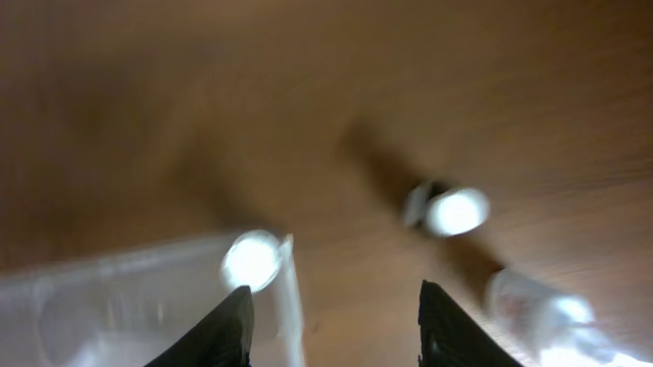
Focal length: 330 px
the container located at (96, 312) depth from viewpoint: 359 mm
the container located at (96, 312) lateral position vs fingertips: 250 mm left
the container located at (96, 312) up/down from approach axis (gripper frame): 208 mm down
